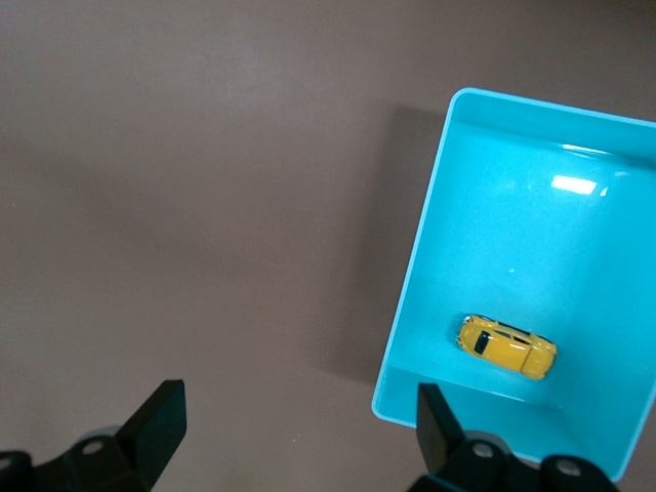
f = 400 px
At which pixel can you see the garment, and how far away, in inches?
No garment in view, so I can't say.

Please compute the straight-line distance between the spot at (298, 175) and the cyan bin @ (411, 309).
My estimate is 8.0 inches.

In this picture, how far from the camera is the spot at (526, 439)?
Its depth is about 15.6 inches.

